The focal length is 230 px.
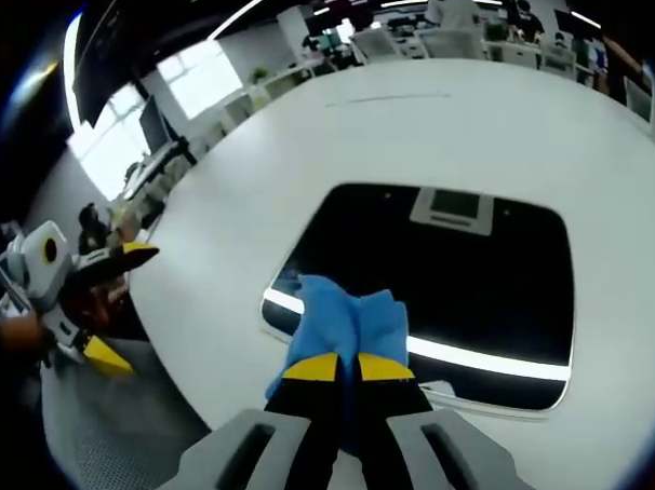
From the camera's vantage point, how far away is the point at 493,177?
173 mm

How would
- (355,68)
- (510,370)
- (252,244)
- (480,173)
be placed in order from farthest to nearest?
1. (355,68)
2. (252,244)
3. (480,173)
4. (510,370)

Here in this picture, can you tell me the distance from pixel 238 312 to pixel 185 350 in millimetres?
83

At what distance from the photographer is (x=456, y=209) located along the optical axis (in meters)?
0.162

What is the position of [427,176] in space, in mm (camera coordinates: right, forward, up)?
(99, 206, 70)

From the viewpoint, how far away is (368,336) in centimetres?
10.9

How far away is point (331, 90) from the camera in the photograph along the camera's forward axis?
0.602 metres

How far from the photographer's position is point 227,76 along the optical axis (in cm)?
362.5

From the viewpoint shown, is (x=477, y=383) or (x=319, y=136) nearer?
(x=477, y=383)

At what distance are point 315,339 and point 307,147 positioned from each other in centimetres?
31.3

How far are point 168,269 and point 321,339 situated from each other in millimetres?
309

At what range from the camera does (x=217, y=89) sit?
11.886 ft

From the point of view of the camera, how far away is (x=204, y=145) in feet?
12.827

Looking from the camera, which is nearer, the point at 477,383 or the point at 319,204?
the point at 477,383

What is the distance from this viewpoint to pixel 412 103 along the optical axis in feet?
1.111

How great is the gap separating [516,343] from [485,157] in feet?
0.649

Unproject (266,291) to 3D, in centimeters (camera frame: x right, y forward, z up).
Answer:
(-5.2, 18.5, -3.9)

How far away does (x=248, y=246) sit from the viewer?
0.241 m

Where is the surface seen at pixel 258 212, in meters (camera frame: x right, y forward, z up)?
(-0.086, 0.277, 0.042)

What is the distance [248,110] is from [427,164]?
4.928 m

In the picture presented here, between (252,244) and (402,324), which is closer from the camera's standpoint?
(402,324)

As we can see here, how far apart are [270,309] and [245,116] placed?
4.949 m

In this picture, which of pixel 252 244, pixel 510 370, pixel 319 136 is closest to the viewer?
pixel 510 370
